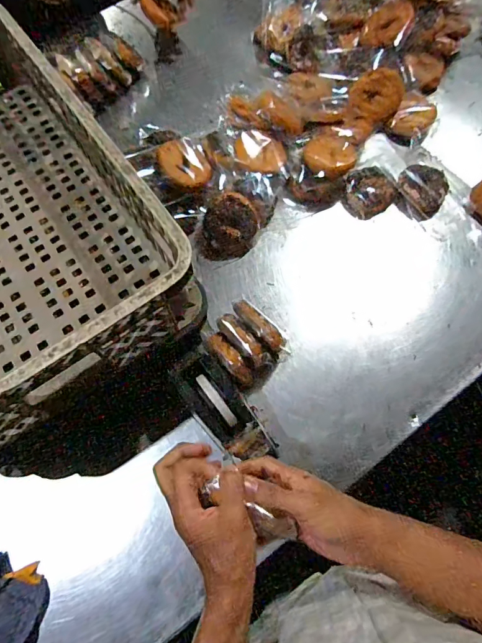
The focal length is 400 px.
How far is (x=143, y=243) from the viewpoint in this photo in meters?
0.611

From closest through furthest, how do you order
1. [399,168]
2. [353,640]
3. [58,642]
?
1. [353,640]
2. [58,642]
3. [399,168]

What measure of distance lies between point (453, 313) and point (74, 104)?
67.7cm

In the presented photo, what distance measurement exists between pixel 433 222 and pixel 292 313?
1.026ft

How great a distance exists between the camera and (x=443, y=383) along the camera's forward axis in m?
0.673

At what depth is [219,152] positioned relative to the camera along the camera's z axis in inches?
29.94

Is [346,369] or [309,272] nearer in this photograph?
[346,369]

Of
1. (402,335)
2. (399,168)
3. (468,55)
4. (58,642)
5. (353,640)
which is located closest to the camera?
(353,640)

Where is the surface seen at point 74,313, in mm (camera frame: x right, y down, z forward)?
(-240, -11, 576)

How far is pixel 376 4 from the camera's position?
0.886m

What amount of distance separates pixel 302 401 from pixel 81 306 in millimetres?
375

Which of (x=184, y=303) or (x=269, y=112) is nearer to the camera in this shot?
(x=184, y=303)

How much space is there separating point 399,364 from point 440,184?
0.353 metres

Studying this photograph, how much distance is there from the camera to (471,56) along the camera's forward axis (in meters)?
0.920

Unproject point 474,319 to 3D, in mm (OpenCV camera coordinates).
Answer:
(408, -3, 718)

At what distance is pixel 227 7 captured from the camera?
41.31 inches

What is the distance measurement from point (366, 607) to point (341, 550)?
5.0cm

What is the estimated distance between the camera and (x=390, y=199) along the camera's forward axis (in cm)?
77.0

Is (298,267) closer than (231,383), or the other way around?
(231,383)

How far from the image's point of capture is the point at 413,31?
843 millimetres

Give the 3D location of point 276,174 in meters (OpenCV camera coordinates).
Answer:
(0.066, -0.273, 0.761)

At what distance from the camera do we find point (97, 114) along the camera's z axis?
0.868 meters

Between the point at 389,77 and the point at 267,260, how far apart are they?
1.466 ft
